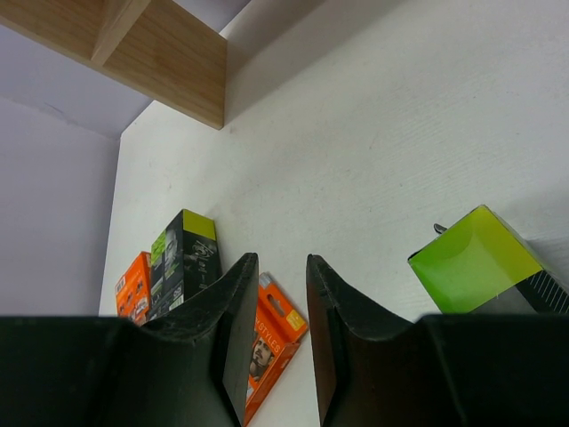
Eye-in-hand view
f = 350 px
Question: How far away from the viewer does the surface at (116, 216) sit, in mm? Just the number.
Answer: 849

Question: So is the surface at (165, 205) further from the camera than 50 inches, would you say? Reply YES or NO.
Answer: NO.

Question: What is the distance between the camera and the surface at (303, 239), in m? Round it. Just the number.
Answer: 0.40

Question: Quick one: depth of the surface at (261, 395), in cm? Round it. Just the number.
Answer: 38

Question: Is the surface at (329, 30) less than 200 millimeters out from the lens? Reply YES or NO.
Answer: NO.

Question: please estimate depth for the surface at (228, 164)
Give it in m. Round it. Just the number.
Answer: 0.55

